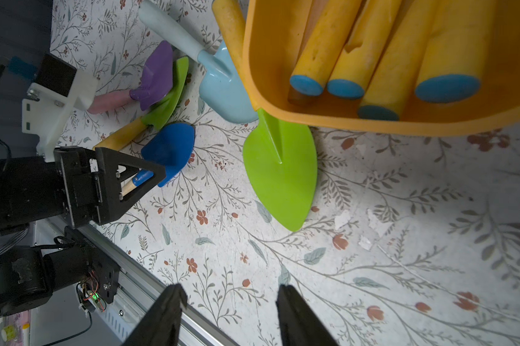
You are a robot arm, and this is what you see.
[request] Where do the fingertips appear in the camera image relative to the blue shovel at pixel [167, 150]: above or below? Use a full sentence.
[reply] The fingertips appear below the blue shovel at pixel [167, 150] in the camera image.
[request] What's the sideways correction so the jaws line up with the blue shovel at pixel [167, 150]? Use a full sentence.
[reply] The left-right offset of the blue shovel at pixel [167, 150] with respect to the end effector is 0.091 meters left.
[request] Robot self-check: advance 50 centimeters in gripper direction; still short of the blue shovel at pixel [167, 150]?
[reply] Nope.
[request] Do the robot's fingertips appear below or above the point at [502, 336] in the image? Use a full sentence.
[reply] In the image, the robot's fingertips are above the point at [502, 336].
